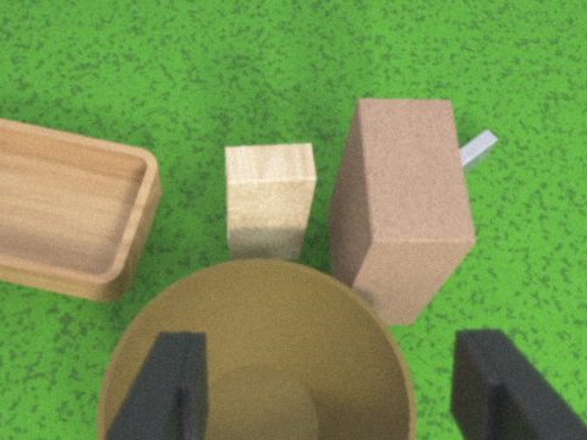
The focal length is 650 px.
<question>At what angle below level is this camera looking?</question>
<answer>63 deg</answer>
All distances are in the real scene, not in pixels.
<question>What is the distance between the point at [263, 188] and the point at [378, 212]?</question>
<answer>5.1 cm</answer>
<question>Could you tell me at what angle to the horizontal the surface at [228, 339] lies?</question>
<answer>55 deg</answer>
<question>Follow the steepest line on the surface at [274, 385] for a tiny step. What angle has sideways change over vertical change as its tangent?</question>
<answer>90 deg</answer>
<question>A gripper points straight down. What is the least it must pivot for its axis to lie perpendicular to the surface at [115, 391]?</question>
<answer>72 deg</answer>
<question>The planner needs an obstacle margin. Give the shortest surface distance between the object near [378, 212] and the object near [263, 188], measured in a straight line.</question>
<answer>1.6 cm</answer>
